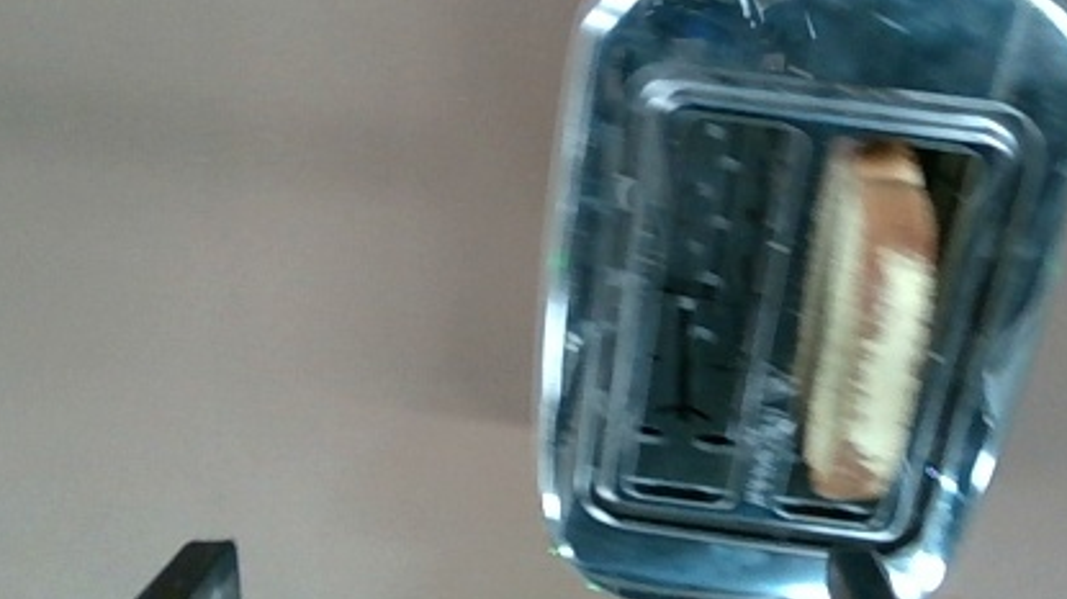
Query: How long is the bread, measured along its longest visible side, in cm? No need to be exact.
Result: 11 cm
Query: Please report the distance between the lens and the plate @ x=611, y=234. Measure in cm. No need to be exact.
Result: not in the image
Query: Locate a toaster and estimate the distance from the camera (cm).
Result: x=654, y=101, 29 cm
